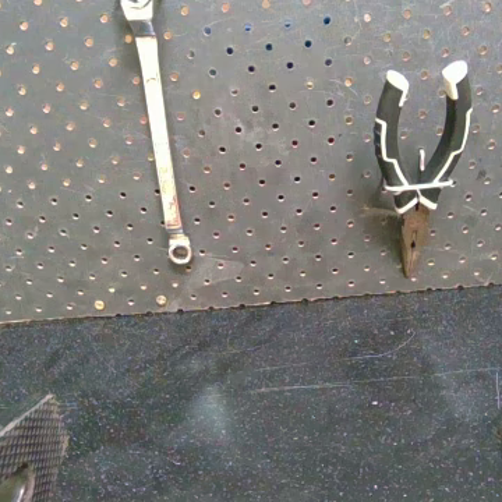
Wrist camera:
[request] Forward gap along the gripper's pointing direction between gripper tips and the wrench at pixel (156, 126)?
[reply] I'd say 24.2 centimetres.
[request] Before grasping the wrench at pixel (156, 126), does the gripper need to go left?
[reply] yes
